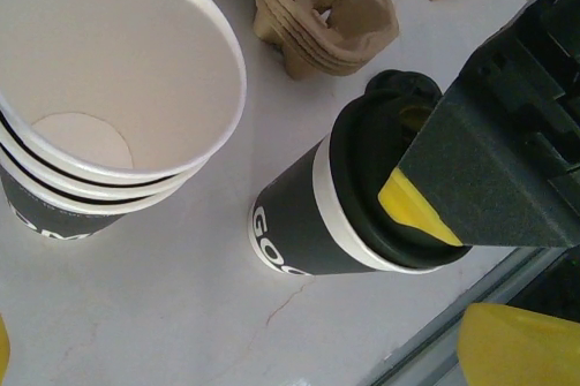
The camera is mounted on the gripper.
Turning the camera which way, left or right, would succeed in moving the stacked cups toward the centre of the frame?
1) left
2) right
1
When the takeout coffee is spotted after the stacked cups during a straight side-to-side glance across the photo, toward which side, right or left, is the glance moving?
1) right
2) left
1
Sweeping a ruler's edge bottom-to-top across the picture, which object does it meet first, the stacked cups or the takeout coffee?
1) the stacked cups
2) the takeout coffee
2
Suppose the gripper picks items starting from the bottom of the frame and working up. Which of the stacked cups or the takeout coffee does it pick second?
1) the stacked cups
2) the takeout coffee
1
